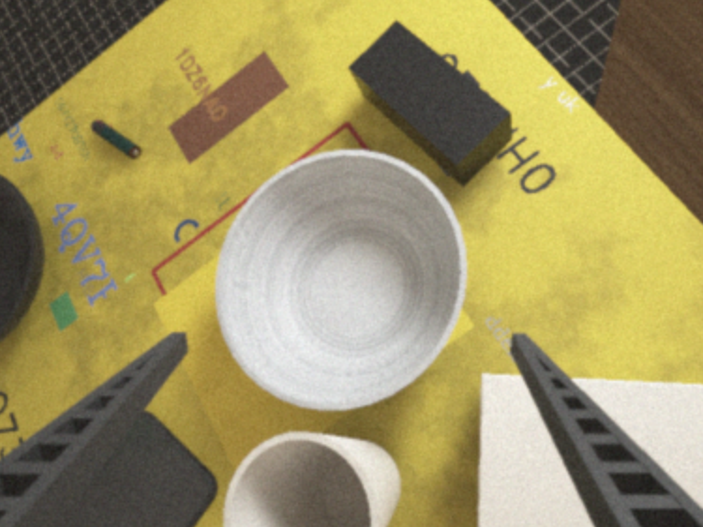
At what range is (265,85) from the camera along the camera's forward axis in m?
0.362

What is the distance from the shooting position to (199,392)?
32.1cm

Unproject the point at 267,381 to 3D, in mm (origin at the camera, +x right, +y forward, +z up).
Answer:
(-43, 264, -61)

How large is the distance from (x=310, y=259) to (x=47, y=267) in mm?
205

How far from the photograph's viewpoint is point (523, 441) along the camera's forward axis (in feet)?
0.686

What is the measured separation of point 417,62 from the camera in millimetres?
293

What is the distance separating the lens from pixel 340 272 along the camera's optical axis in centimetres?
30.6

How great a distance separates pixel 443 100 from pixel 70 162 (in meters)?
0.287

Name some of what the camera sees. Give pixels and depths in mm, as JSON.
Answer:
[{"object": "battery", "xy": [117, 139], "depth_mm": 379}, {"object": "bowl", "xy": [340, 280], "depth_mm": 304}, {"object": "block", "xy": [432, 102], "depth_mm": 284}, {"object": "cup", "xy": [308, 516], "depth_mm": 257}]

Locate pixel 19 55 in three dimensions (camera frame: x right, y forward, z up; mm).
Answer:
(-1019, 1700, 639)

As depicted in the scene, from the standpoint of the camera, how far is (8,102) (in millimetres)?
1665

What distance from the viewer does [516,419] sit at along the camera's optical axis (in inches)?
8.36

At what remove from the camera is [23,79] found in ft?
5.473
